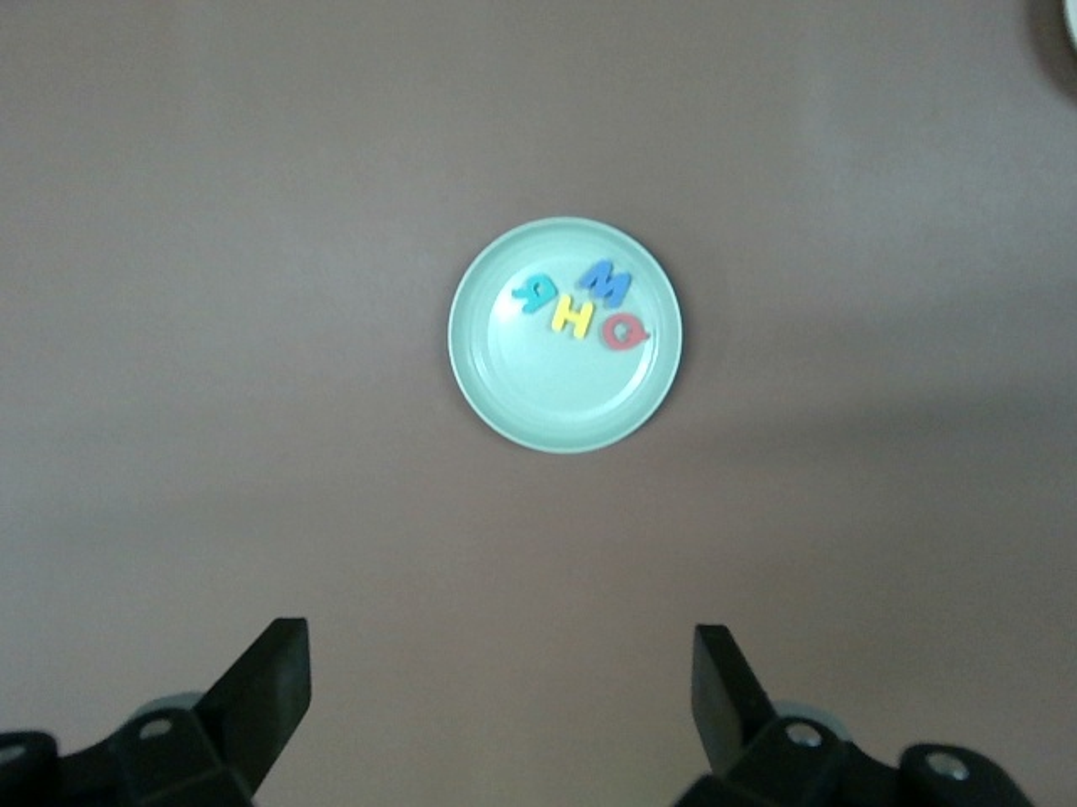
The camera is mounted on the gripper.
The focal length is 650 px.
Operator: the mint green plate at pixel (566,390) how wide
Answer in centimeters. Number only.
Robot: 19.9
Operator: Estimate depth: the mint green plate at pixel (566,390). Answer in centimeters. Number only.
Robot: 58.4
